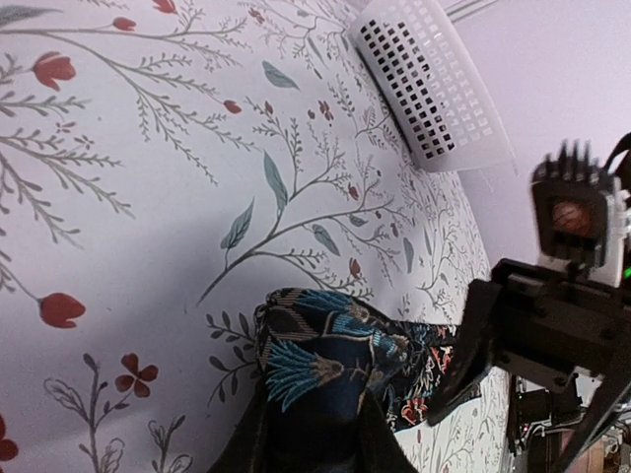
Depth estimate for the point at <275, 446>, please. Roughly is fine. Its depth is about 6 cm.
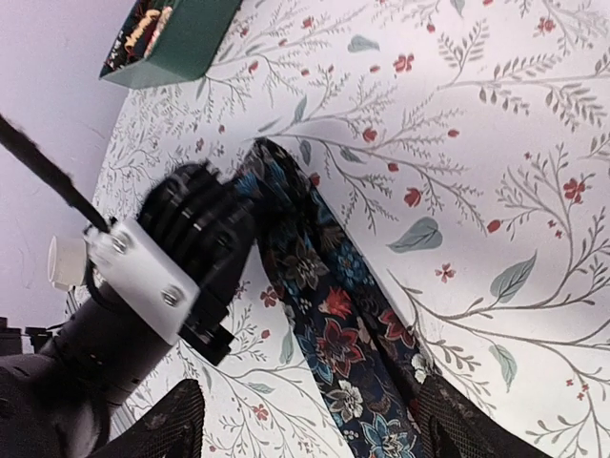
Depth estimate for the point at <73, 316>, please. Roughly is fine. Its depth is about 15 cm.
